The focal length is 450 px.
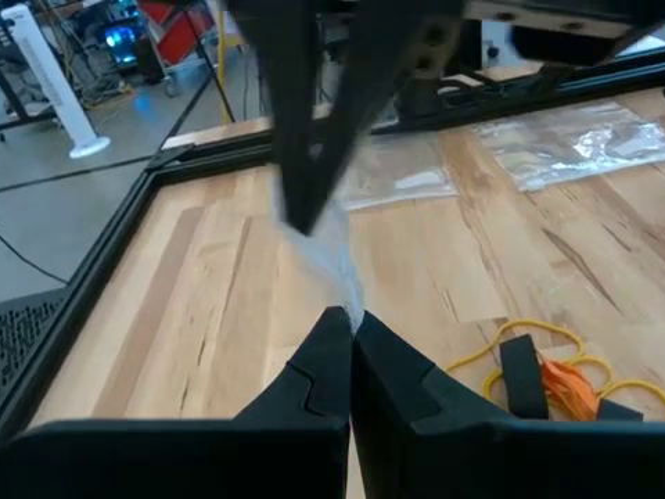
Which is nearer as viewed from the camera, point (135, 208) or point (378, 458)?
point (378, 458)

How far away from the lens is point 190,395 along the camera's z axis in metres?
0.316

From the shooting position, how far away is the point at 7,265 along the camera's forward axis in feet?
6.650

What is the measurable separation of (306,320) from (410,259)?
10.5cm

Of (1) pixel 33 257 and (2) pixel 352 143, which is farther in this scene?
(1) pixel 33 257

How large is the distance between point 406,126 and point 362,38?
0.465 m

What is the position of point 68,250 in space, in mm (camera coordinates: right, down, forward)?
(-1237, 3, 2028)

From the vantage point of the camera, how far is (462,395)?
65 mm

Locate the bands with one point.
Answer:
(549, 386)

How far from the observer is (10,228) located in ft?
7.722

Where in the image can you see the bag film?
[326,264]

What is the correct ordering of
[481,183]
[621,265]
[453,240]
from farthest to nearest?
[481,183], [453,240], [621,265]

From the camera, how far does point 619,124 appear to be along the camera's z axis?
0.495 m

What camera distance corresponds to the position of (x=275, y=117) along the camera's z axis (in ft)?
0.431

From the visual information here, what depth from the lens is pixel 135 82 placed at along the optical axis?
4.038 metres

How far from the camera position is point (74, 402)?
0.330m

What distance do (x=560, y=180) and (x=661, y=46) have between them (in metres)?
0.334

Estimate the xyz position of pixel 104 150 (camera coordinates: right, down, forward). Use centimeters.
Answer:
(-159.0, -69.0, 303.9)

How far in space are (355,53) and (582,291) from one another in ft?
0.910
